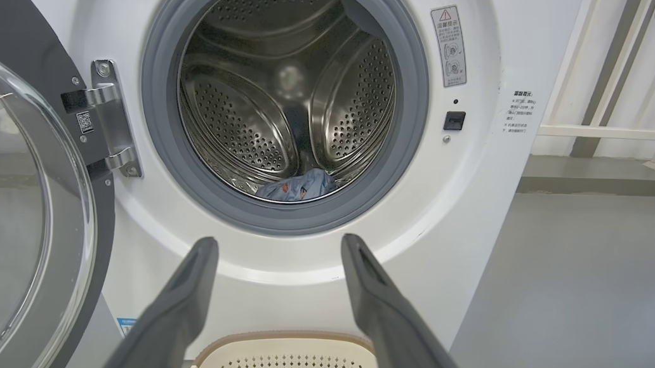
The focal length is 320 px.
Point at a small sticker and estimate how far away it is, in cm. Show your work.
Position in the image: (445, 15)
Edges: (443, 7), (457, 84)
Apparent size = sqrt((457 - 443)^2 + (84 - 7)^2) = 78 px
True size ≈ 7.9 cm
Depth = focal length * true size / apparent size = 320 * 7.9 / 78 = 32.4 cm
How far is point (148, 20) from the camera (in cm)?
30.7
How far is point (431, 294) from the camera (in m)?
0.46
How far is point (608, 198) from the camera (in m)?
1.15
